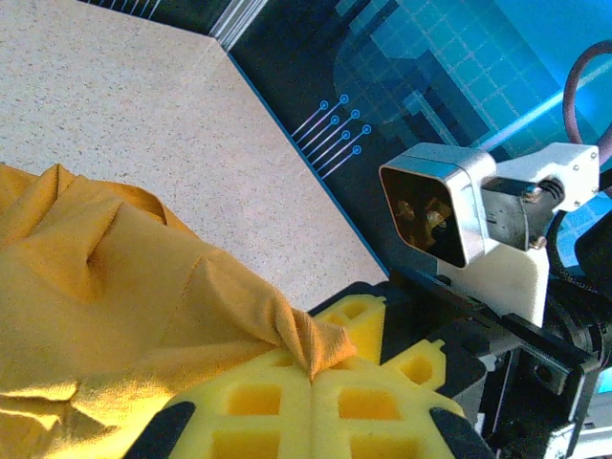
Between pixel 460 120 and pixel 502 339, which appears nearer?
pixel 502 339

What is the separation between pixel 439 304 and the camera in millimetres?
158

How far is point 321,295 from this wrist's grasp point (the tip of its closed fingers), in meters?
0.455

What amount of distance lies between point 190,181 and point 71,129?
14.0cm

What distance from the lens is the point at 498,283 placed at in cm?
15.6

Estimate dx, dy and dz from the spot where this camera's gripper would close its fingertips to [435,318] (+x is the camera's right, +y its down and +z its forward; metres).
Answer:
(0.055, 0.005, 0.067)

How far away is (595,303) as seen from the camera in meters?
0.179

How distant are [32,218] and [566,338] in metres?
0.325

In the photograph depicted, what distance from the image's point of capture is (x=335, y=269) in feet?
1.992

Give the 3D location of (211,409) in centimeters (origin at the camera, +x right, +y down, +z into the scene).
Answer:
(-1.6, 3.0, 6.2)

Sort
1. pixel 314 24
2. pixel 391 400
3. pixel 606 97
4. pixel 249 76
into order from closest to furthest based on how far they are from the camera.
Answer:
1. pixel 391 400
2. pixel 606 97
3. pixel 314 24
4. pixel 249 76

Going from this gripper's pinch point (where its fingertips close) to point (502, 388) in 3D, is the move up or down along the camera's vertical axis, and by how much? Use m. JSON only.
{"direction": "down", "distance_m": 0.024}

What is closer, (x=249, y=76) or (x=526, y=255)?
(x=526, y=255)

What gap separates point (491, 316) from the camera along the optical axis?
155 mm

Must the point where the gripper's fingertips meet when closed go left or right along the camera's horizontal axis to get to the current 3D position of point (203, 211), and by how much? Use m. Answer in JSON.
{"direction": "left", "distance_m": 0.128}

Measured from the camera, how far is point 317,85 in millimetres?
730

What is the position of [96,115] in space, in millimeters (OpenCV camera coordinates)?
(-240, -130, 423)

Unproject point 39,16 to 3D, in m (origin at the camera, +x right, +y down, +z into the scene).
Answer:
(-0.319, -0.254, 0.442)

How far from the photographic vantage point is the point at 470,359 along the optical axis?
0.124 m

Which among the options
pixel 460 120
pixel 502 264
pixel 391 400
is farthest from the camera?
pixel 460 120

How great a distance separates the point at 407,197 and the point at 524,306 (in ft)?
0.212

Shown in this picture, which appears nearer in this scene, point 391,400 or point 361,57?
point 391,400

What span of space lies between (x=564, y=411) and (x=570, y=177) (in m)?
0.081

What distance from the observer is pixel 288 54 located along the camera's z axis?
0.741 meters

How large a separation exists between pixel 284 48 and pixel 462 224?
0.711 metres

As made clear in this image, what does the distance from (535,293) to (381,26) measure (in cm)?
63.7

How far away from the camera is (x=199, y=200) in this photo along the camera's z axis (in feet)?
1.534
